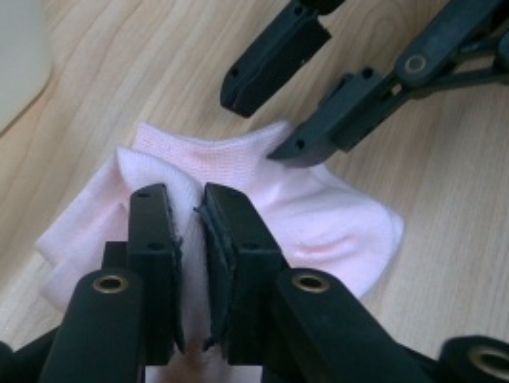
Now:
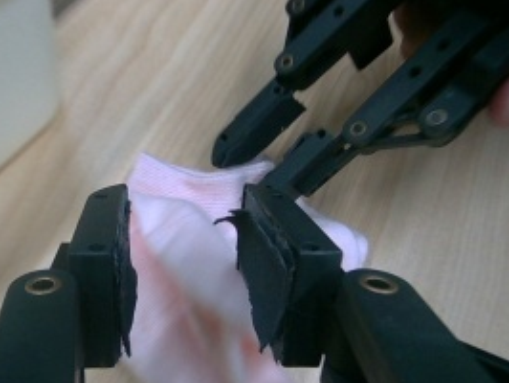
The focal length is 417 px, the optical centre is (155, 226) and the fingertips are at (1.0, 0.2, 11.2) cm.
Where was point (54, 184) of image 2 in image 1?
[50, 159]
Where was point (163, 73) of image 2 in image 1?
[165, 27]
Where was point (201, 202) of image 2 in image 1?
[212, 173]
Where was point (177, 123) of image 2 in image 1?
[182, 83]
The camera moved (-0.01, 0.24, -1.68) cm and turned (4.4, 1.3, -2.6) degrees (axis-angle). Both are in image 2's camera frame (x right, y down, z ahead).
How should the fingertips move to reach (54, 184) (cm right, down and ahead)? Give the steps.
Match in image 1: (50, 159)
Lens distortion: small
With the camera's turn undone = (50, 159) rotated by (-4.4, -1.3, 2.6) degrees = (43, 186)
Disparity in x = 43 - 54 = -11 px
Pixels from centre = 43 - 155 = -112 px
Depth = (focal length * move right - pixels from centre * move ahead) / disparity = (417 * (-0.01) - (-112) * (-1.68)) / (-11) = (-4.17 - 188.16) / (-11) = -192.33 / (-11) = 17.5 cm
Right of the camera = (x - centre x) * depth / focal length = (54 - 155) * 17.5 / 417 = -4.2 cm
Down from the camera = (y - centre y) * depth / focal length = (184 - 226) * 17.5 / 417 = -1.8 cm
From the fingertips = (right, down, depth) - fingertips = (-4.2, -1.8, 17.5) - (1.0, 0.2, 11.2) = (-5.2, -2.0, 6.3) cm
Between the fingers? no
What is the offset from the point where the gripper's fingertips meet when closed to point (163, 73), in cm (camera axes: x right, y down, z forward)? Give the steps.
Match in image 1: (165, 27)
Lens distortion: small
With the camera's turn undone = (165, 27) rotated by (-4.4, -1.3, 2.6) degrees = (163, 65)
Disparity in y = 65 - 73 = -8 px, too small to triangulate
Depth by eye ≈ 22.1 cm
Right of the camera = (x - centre x) * depth / focal length = (163 - 155) * 22.1 / 417 = 0.4 cm
Down from the camera = (y - centre y) * depth / focal length = (73 - 226) * 22.1 / 417 = -8.1 cm
From the fingertips = (right, down, depth) - fingertips = (0.4, -8.1, 22.1) - (1.0, 0.2, 11.2) = (-0.6, -8.3, 10.9) cm
Between the fingers? no
